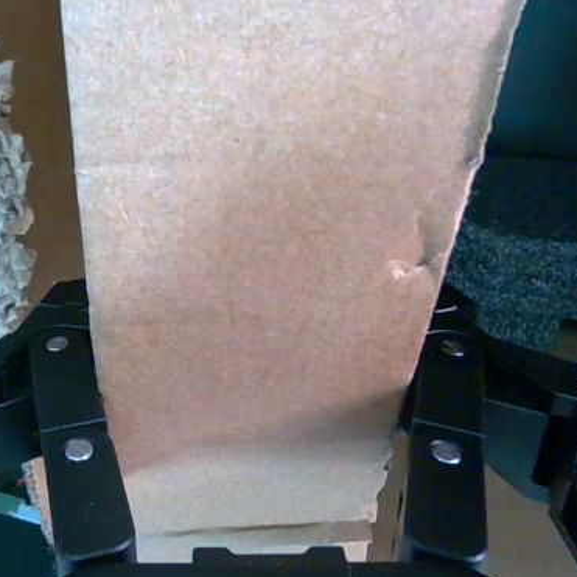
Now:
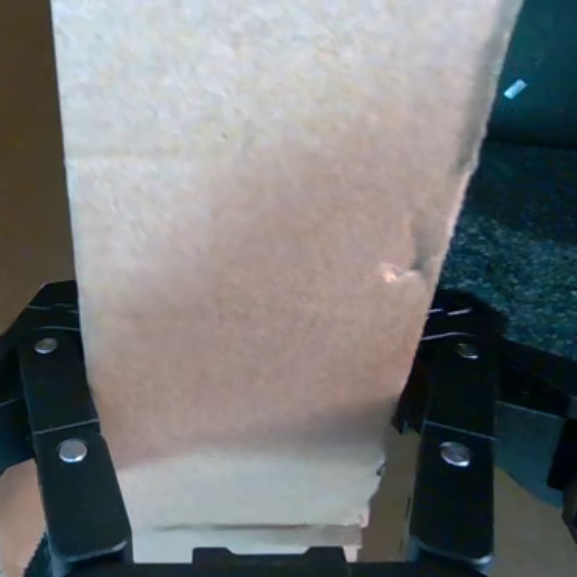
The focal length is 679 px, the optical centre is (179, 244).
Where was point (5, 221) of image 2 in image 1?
[56, 223]
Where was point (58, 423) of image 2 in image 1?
on the gripper
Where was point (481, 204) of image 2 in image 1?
hidden
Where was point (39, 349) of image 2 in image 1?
on the gripper
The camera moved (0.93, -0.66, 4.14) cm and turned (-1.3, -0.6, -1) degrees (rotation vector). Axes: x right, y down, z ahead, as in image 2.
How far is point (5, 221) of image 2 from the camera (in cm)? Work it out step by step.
In image 1: (56, 223)
Lens distortion: small
Without the rotation = (56, 223) rotated by (1.3, 0.6, 1) degrees = (64, 206)
Parallax in x = 64 − 5 = 59 px
Pixels from centre = 64 − 179 = -115 px
Depth = (focal length × move right − pixels from centre × move ahead) / parallax = (679 × 0.93 − (-115) × 4.14) / 59 = (631.47 − (-476.1)) / 59 = 1107.57 / 59 = 18.8 cm
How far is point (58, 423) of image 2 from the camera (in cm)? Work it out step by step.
In image 1: it moves with the camera, so can't triangulate
Estimated depth ≈ 10.5 cm
